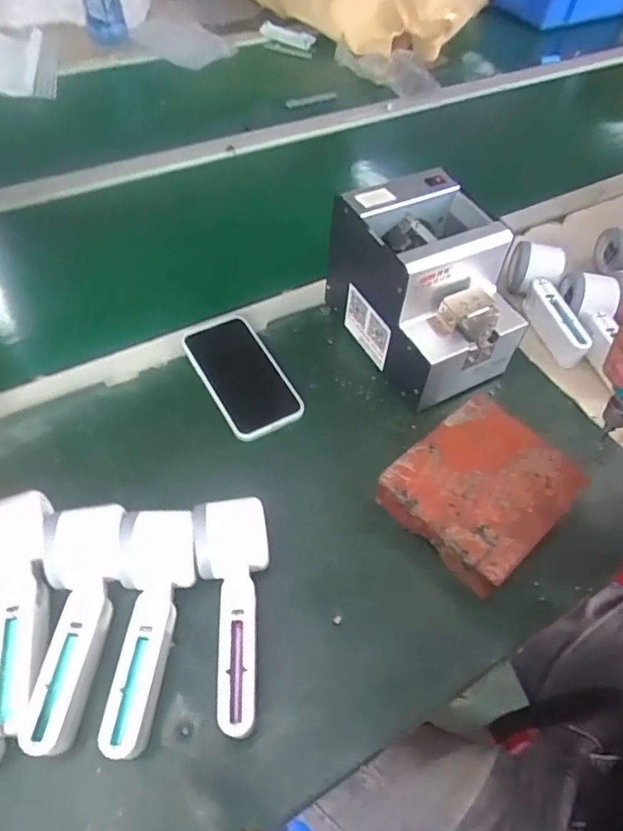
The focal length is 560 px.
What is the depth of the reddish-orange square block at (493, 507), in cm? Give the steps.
Edges: (560, 450), (448, 569)
Actual size ≈ 14.7 cm
Size in pixels = sqrt((560 - 448)^2 + (569 - 450)^2) = 163 px
Depth = focal length * actual size / size in pixels = 560 * 14.7 / 163 = 50.5 cm
